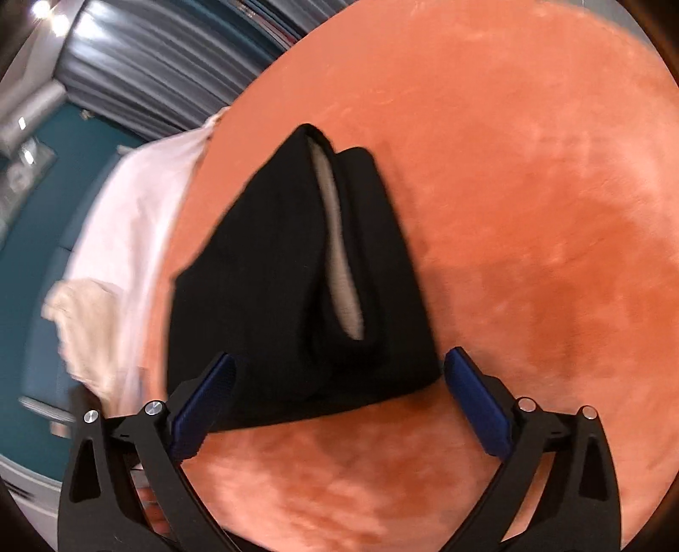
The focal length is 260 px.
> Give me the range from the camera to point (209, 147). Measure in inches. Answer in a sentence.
In this image, the depth of point (209, 147) is roughly 40in.
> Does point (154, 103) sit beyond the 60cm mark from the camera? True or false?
True
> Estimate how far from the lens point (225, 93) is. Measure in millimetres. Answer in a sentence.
The range from the camera to point (225, 93) is 1541mm.
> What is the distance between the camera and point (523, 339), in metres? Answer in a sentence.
Measured from the camera, point (523, 339) is 0.10m away.
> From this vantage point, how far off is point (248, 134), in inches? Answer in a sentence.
The distance between the lens and point (248, 134) is 25in.
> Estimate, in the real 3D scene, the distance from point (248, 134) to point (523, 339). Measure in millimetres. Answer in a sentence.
Going straight from point (248, 134) to point (523, 339) covers 757mm.
